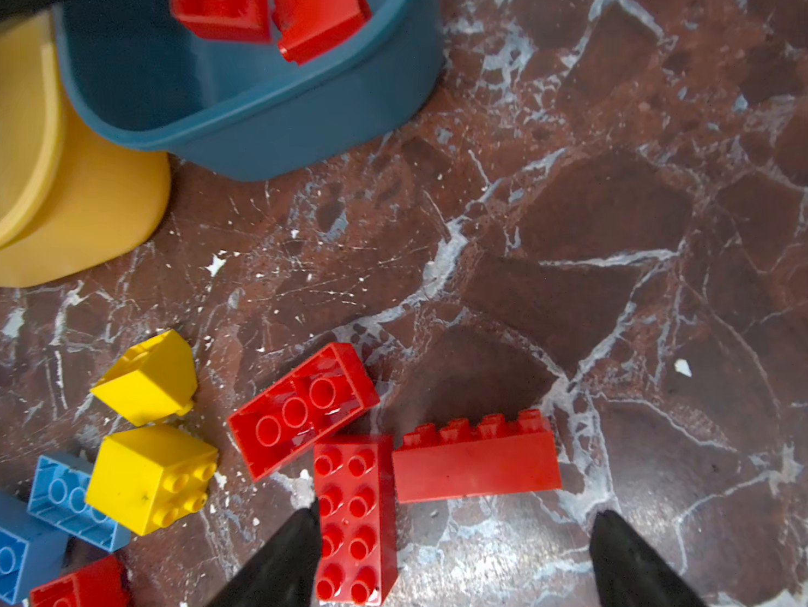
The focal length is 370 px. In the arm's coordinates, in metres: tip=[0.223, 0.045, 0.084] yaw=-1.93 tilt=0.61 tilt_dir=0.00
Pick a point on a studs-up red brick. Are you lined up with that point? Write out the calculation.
Studs-up red brick: at (354, 518)
Spot straight below the gripper: (475, 470)
Error right in the image ≈ -0.056 m
Error up in the image ≈ -0.025 m
Image right, in the arm's axes = (cos(yaw), sin(yaw)) = (cos(-1.93), sin(-1.93)) = (-0.352, -0.936)
Image up, in the arm's axes = (-sin(yaw), cos(yaw)) = (0.936, -0.352)
Move = error right · image right + error up · image up = -0.056 · (-0.352, -0.936) + (-0.025) · (0.936, -0.352) = (-0.004, 0.061) m
Target = tip + move = (0.223, 0.045) + (-0.004, 0.061) = (0.219, 0.106) m
Distance to move = √((-0.004)² + 0.061²) = 0.061 m
Lined up (within 0.02 m)? 0.061 ≥ 0.02, so no
